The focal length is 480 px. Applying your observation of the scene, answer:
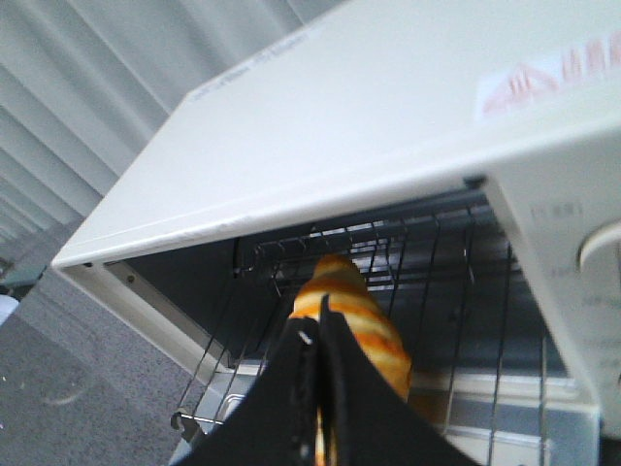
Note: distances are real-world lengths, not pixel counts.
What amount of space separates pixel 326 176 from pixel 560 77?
0.085m

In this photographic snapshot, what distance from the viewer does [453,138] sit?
15.7 cm

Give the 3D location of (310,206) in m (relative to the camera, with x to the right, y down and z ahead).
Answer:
(0.001, -0.006, 0.186)

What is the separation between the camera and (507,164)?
0.142 metres

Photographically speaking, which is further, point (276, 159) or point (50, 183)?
point (50, 183)

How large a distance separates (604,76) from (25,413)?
728mm

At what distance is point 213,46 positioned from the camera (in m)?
0.649

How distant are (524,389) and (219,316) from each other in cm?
23.1

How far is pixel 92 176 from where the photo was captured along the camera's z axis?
101.1cm

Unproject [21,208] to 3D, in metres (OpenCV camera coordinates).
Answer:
(-0.688, -0.033, 1.161)

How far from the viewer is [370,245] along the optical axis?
411mm

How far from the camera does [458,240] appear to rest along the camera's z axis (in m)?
0.368

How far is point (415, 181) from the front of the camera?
0.159 m

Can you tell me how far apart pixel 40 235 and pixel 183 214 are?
114.9cm

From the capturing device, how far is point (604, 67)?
137mm

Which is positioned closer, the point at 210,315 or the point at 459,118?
the point at 459,118

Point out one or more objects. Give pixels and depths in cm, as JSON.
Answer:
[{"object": "bread", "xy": [364, 325], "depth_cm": 24.5}]

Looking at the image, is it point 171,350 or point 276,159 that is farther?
point 171,350
